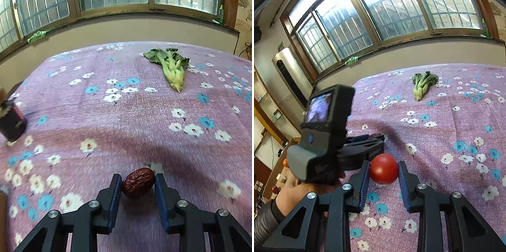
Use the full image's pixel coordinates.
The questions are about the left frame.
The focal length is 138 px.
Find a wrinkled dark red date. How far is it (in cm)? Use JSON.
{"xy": [138, 182], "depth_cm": 11.0}
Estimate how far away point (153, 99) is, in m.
0.198
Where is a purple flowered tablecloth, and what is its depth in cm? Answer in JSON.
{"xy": [144, 120], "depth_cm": 17.7}
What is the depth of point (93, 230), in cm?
6.0
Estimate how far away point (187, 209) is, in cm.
7.0
